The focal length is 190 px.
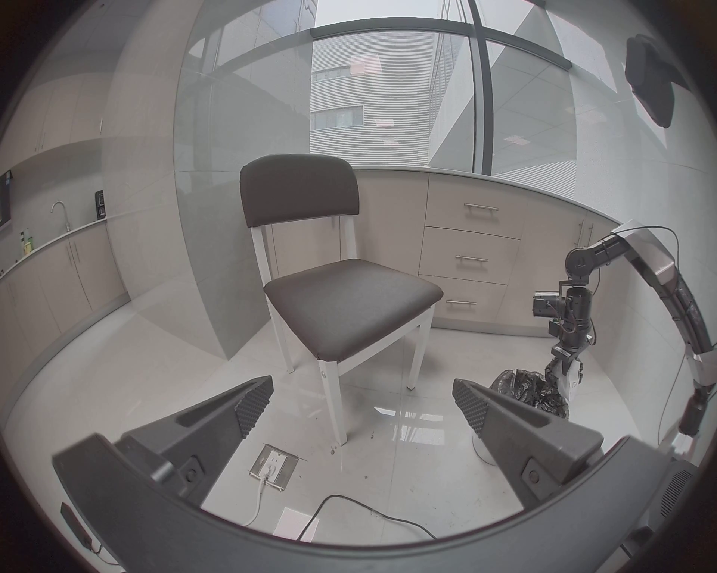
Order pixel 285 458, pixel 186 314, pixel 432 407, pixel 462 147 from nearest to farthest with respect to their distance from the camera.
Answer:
pixel 285 458 → pixel 432 407 → pixel 186 314 → pixel 462 147

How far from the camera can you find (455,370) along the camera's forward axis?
77.3cm

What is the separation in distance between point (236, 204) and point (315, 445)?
3.196ft

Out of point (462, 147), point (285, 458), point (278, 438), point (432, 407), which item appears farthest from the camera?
point (462, 147)

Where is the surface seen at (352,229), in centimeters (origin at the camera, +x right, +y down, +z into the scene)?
(-2.5, -22.2, 71.5)

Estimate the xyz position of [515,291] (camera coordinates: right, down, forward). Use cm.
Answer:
(77.2, 1.8, 79.6)

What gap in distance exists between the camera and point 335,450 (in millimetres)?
486

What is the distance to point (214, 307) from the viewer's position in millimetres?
681

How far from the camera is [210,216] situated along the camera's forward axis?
1.959 ft

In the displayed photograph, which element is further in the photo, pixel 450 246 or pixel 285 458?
pixel 450 246

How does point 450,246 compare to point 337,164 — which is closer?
point 337,164

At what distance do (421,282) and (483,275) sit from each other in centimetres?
51.0

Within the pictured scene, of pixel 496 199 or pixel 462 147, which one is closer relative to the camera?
pixel 496 199

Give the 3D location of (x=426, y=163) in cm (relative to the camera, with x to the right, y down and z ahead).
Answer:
(45.9, -84.9, 113.5)

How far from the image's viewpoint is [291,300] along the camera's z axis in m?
0.429

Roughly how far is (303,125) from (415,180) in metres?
0.976

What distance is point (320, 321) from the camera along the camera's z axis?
358 millimetres

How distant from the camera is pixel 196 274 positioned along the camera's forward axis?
1.912 ft

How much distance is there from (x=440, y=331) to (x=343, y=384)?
62.7cm

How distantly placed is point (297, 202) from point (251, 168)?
0.519 feet

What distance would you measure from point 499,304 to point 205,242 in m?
1.338

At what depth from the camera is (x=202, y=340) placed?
75.2 cm

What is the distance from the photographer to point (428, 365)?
2.658 feet
